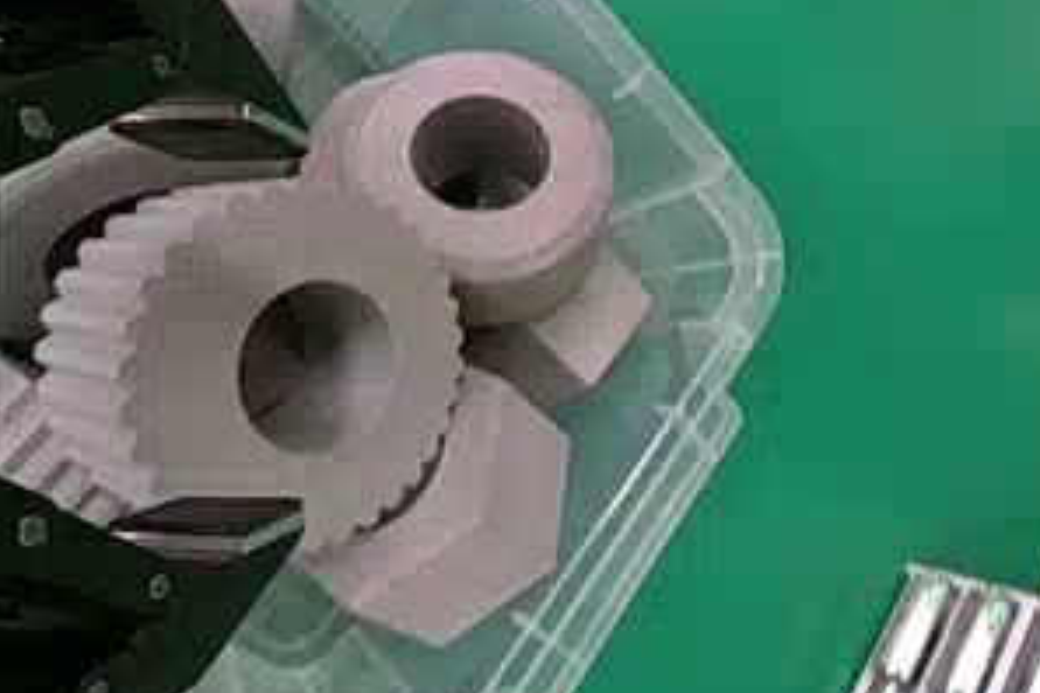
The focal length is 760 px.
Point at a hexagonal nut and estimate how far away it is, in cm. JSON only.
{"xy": [428, 572], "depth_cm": 23.8}
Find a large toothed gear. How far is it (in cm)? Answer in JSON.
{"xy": [243, 267], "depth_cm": 19.2}
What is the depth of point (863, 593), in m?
0.521
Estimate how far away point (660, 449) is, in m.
0.281
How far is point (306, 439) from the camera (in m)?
0.231
